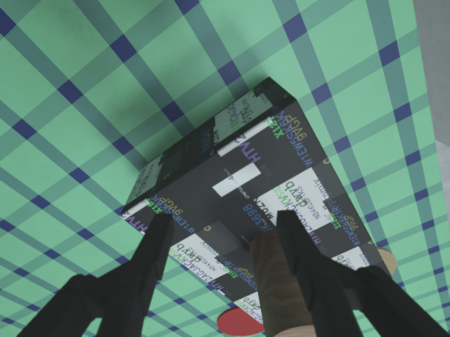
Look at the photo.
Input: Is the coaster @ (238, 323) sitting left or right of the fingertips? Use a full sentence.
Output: To center on the coaster @ (238, 323), the arm must translate right.
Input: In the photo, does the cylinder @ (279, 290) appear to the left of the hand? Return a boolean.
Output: False
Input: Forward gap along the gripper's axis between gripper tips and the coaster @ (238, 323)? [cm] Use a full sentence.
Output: The fingertips would come level with the coaster @ (238, 323) after a forward move of 15.5 centimetres.
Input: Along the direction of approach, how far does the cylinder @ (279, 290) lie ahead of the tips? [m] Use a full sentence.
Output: The fingertips would come level with the cylinder @ (279, 290) after a forward move of 0.010 metres.
